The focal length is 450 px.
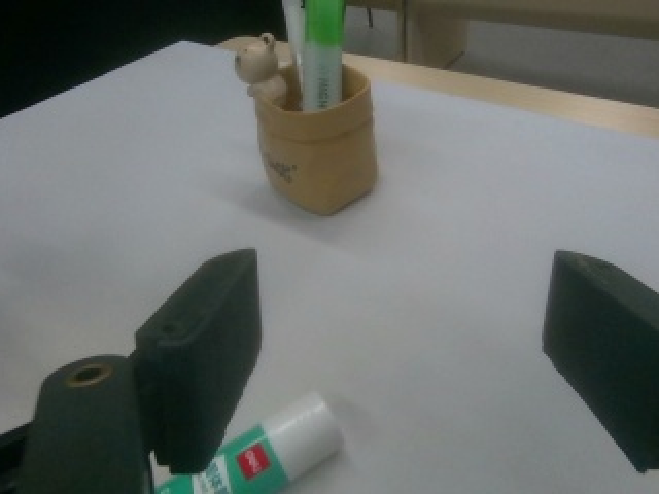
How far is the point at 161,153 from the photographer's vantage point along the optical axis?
39.4 centimetres

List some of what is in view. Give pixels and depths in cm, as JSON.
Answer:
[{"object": "green marker", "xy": [324, 46], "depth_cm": 28.1}]

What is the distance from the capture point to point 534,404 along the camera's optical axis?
7.60 inches

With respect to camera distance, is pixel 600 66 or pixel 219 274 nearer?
pixel 219 274

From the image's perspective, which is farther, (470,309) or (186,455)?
(470,309)

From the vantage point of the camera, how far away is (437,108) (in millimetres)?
400

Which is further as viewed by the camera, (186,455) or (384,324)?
(384,324)

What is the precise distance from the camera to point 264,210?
0.320 m

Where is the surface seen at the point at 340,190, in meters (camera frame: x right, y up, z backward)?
(0.008, 0.037, -0.293)

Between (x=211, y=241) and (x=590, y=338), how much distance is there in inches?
10.05

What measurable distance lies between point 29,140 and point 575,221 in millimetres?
478

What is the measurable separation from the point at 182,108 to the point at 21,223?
0.607ft

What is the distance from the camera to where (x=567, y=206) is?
284mm

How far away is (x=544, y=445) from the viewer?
0.590ft

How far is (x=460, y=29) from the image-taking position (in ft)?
6.737

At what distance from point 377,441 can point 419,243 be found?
12.6 cm

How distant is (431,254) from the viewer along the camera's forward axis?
26.8 centimetres

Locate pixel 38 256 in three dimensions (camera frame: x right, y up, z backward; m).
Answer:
(-0.195, -0.006, -0.312)
